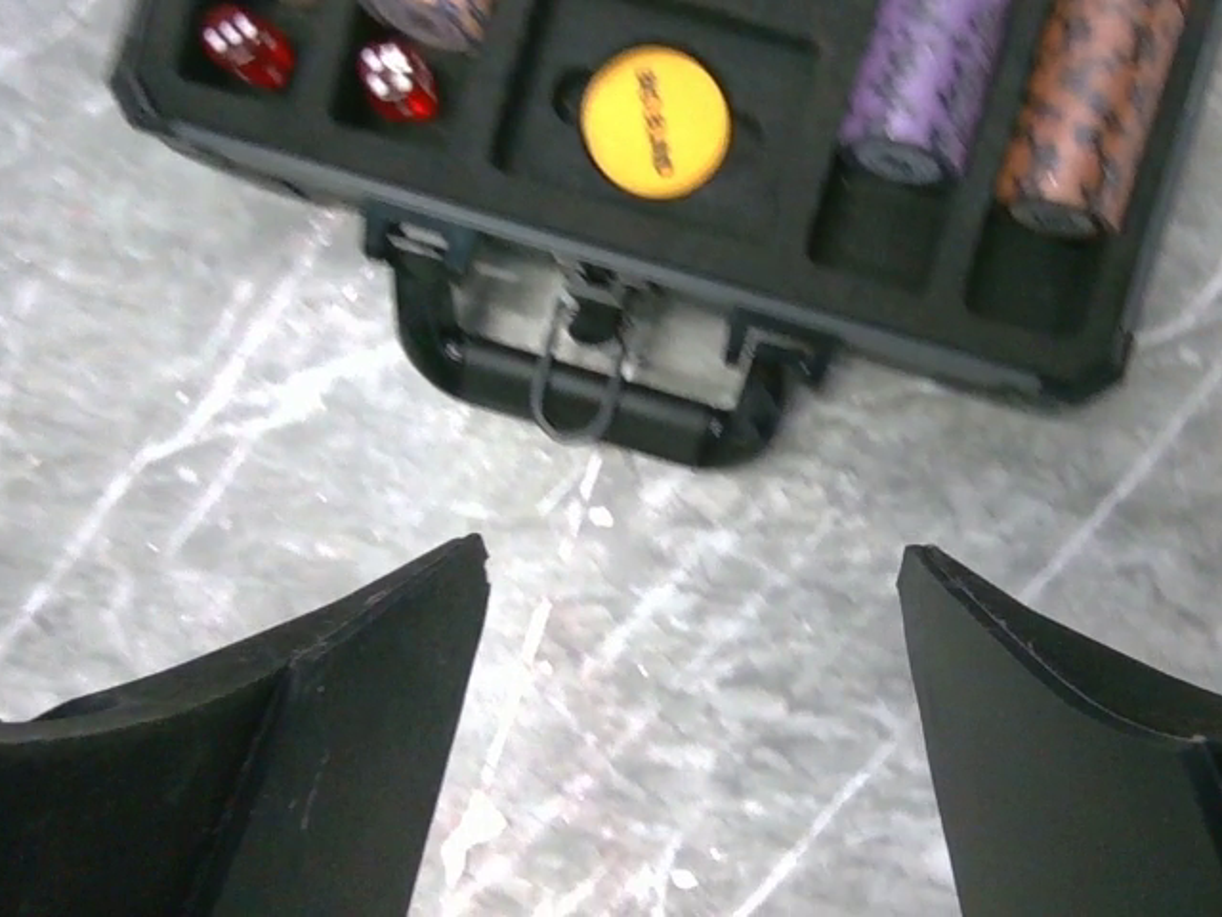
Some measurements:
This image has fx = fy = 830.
The yellow button is approximately 51mm in width.
The camera's distance to the red die seen at <400, 85> comes out to 262mm.
